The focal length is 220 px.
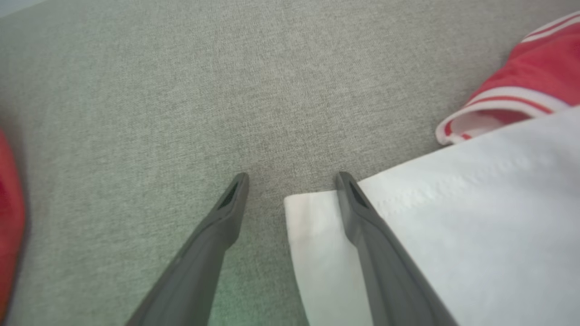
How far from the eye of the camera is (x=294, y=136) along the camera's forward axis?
4.26 inches

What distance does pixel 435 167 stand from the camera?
98 mm

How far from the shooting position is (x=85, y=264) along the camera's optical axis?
0.314ft

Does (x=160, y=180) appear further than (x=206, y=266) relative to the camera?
Yes

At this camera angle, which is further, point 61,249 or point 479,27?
point 479,27

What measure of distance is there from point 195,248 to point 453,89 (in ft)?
0.45

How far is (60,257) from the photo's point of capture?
0.320 feet

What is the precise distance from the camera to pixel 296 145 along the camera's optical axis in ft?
0.35

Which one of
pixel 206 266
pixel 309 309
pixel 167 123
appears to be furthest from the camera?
pixel 167 123

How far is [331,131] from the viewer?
0.354ft

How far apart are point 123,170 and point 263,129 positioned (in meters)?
0.07

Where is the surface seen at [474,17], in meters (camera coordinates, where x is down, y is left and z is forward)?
(-0.085, -0.113, 0.131)

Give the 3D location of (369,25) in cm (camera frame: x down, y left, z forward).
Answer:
(-7.8, -4.8, 13.2)

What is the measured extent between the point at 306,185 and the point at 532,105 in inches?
3.59

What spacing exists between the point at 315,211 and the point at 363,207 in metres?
0.02

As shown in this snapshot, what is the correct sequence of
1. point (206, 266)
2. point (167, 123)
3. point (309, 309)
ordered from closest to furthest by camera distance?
1. point (206, 266)
2. point (309, 309)
3. point (167, 123)

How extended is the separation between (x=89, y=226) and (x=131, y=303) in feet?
0.14

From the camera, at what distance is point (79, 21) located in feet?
0.53

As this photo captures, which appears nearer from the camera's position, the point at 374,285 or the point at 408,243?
the point at 374,285

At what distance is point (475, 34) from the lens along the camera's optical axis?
126 mm

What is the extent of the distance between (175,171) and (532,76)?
0.514ft

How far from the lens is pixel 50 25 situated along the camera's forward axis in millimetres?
166

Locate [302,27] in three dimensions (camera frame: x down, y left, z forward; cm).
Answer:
(-7.8, -0.8, 13.5)
